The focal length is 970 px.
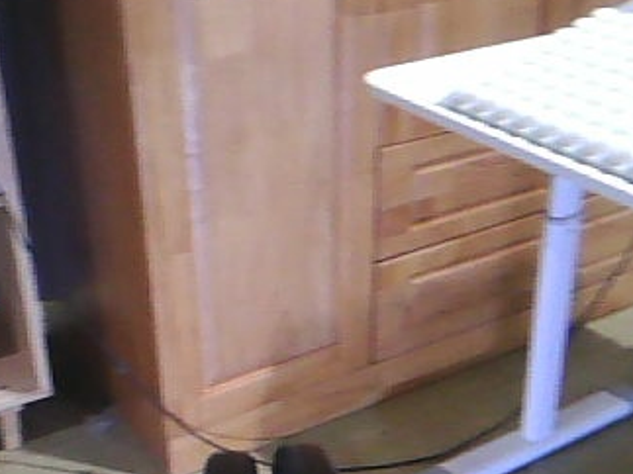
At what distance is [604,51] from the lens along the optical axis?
43.23 inches

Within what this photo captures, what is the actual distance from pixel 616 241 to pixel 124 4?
1.086m

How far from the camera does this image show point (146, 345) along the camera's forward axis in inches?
56.43

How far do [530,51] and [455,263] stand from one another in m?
0.554

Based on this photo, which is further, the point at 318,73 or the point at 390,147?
the point at 390,147

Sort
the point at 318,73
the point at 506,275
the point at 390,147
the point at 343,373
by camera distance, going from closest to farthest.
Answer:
the point at 318,73, the point at 390,147, the point at 343,373, the point at 506,275

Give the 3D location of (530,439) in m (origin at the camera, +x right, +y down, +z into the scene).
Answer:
(0.336, 0.321, 1.537)

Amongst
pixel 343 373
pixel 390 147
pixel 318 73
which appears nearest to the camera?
pixel 318 73

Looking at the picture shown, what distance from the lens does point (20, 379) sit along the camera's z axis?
1.553 meters

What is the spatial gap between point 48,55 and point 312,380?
0.659 m

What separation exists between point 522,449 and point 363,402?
0.927 feet

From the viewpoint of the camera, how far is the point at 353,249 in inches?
59.96

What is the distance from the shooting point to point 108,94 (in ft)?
4.210

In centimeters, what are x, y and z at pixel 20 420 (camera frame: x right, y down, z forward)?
(-49.0, 30.5, 157.4)

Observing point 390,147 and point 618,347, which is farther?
point 618,347

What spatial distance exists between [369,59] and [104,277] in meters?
0.527

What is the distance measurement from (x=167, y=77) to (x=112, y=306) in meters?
0.438

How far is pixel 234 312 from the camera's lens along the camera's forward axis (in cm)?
144.3

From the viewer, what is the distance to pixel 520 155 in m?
1.032

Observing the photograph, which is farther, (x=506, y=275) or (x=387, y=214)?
(x=506, y=275)

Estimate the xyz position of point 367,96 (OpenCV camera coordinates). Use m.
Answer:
(0.074, -0.205, 1.432)

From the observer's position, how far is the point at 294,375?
5.103 feet

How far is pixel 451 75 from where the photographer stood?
1.209 metres
